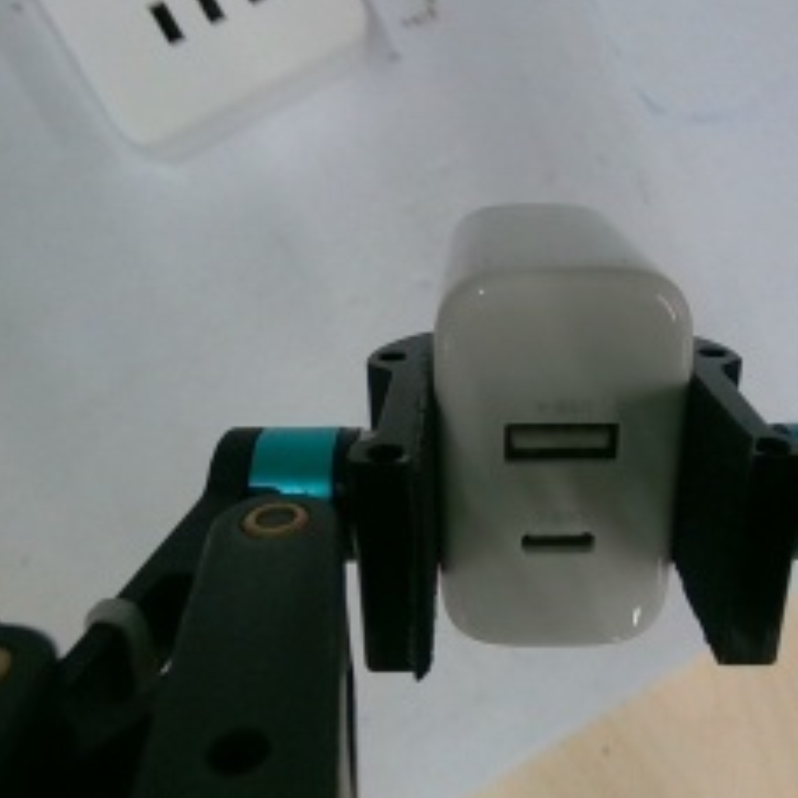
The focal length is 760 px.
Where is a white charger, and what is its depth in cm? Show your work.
Location: (561, 365)
Endpoints: (442, 423), (680, 423)
Span in pixels = 680 - 442 = 238 px
True span ~ 3.0 cm
Depth = focal length * true span / span in pixels = 760 * 3.0 / 238 = 9.6 cm
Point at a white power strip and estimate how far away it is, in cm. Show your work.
Location: (190, 47)
Endpoints: (78, 64), (344, 64)
Span in pixels = 344 - 78 = 266 px
True span ~ 8.1 cm
Depth = focal length * true span / span in pixels = 760 * 8.1 / 266 = 23.1 cm
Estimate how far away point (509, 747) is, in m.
0.317
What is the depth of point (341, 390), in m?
0.285
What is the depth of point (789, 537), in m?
0.084
